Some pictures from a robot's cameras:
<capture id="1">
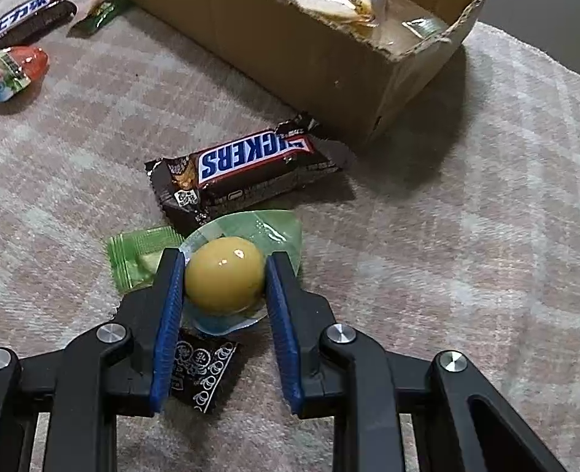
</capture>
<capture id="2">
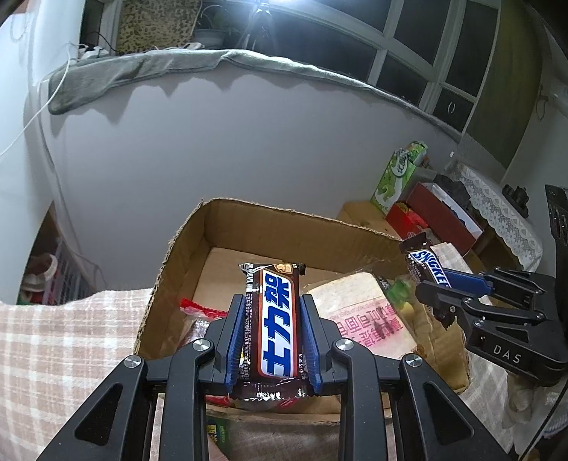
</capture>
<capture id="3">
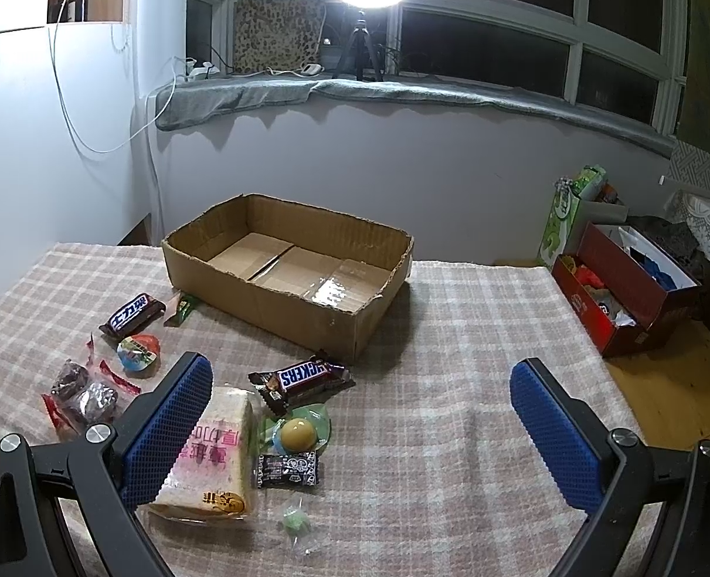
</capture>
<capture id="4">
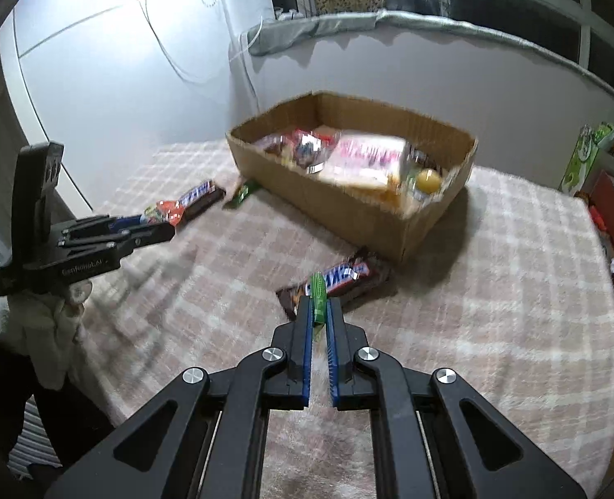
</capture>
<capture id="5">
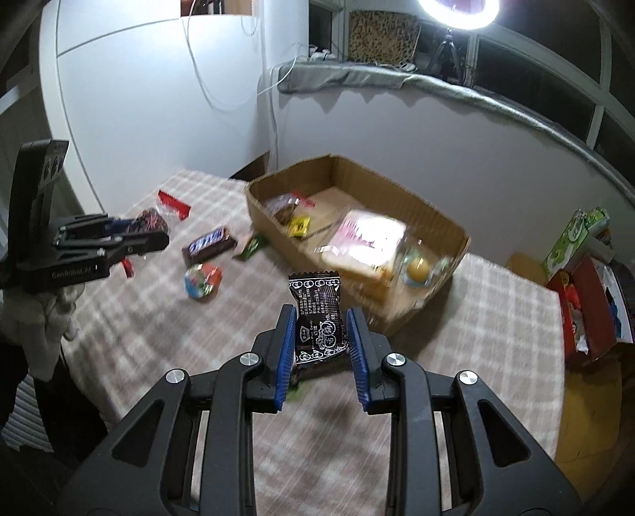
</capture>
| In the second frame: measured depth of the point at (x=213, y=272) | 0.22 m |
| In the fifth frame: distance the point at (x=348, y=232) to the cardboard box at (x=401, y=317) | 0.12 m |
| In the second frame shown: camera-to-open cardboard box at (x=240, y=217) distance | 0.22 m |
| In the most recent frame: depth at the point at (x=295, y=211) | 0.36 m |
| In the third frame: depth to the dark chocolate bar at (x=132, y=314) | 0.33 m |
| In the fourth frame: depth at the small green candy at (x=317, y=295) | 0.13 m |
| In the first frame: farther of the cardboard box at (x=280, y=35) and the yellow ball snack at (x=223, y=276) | The cardboard box |
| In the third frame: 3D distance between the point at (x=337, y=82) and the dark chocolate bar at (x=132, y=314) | 0.64 m |
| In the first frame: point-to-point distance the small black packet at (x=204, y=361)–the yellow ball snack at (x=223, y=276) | 0.03 m |
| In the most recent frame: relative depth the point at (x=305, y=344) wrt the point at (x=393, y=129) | -0.50 m |
